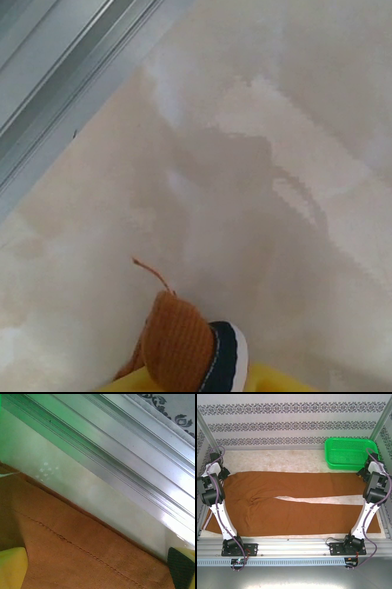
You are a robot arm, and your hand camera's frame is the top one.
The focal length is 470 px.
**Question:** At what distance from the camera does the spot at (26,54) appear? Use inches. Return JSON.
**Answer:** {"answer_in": 4.0}

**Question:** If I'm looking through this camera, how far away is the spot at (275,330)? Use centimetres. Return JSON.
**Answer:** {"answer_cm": 9.7}

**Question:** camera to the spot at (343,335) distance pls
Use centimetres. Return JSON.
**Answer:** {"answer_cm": 9.7}

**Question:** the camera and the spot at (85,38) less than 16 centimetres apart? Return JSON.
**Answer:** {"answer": true}

